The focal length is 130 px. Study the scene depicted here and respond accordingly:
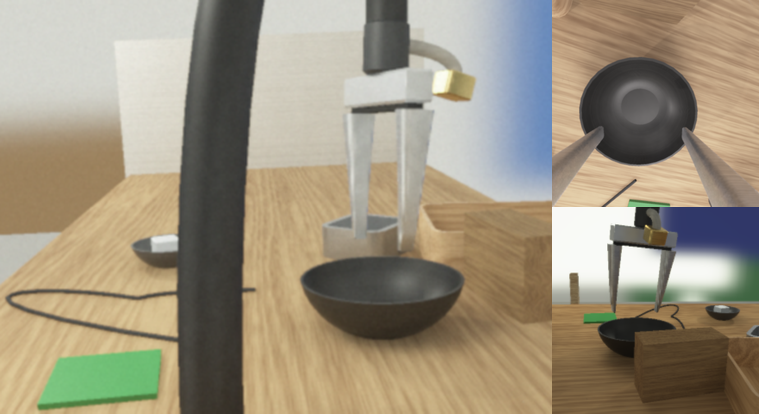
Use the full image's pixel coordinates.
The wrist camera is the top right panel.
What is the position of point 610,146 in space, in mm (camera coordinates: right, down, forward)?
(-70, 66, 204)

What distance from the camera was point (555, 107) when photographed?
21.1cm

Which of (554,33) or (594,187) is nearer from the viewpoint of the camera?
(554,33)

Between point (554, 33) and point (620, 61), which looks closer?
point (620, 61)

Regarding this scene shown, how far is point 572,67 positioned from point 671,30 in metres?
0.156

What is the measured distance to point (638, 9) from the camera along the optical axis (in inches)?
6.19

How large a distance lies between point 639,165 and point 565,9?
0.237 metres

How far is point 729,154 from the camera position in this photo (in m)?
0.275

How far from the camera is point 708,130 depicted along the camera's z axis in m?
0.253

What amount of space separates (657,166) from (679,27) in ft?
0.813

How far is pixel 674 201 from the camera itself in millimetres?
302

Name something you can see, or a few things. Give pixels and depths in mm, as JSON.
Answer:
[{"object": "bowl", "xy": [638, 110], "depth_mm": 223}]

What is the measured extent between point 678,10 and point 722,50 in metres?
0.105

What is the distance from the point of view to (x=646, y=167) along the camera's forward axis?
0.266 meters

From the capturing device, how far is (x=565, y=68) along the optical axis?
19.6 centimetres

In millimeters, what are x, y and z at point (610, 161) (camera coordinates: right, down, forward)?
(-86, 112, 254)

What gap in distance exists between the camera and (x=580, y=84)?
0.672ft
